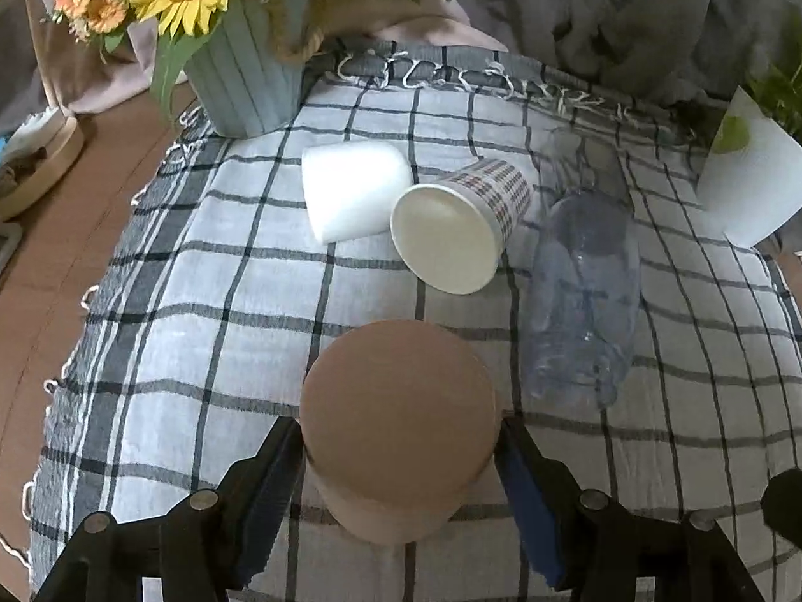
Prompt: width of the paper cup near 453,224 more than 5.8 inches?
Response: no

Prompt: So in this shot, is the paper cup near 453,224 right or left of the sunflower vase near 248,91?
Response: right

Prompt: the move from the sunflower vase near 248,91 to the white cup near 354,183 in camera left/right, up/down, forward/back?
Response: right: 4.2 inches / down: 4.7 inches / back: 2.3 inches

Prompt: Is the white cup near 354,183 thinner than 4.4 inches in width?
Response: yes

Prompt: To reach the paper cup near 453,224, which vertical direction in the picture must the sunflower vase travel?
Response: down

